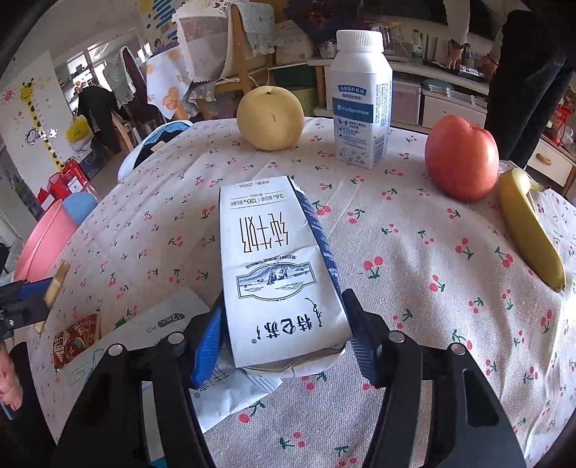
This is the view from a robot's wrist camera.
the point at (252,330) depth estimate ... 9.1 cm
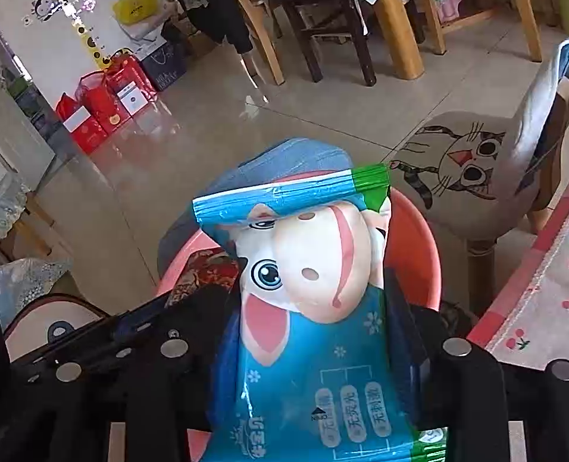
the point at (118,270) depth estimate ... 134.8 cm
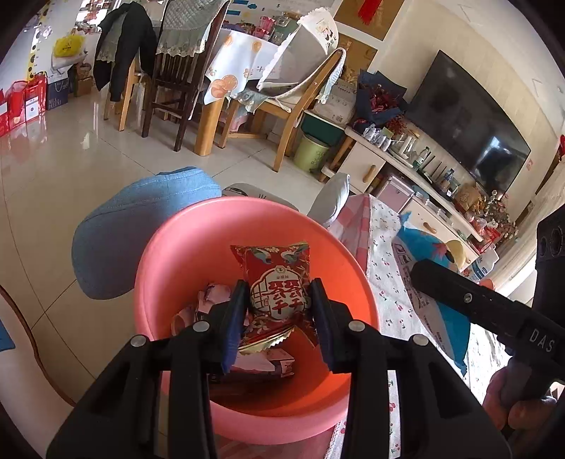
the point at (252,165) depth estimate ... 134.2 cm
